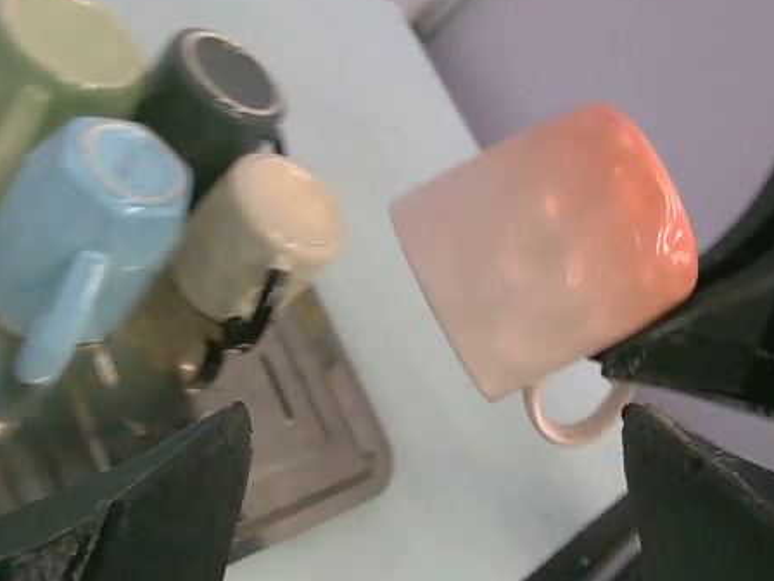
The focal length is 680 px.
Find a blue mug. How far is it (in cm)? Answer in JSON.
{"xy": [73, 248], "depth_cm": 30.4}
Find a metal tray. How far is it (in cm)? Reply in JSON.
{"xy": [18, 441], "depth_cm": 32.6}
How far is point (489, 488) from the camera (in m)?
0.56
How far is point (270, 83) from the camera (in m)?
0.46
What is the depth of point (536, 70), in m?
0.89
